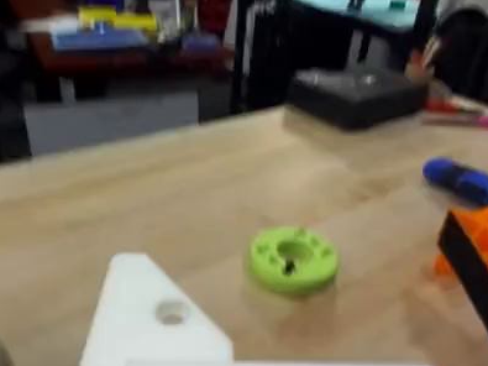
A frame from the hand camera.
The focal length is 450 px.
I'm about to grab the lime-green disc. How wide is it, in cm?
8.7
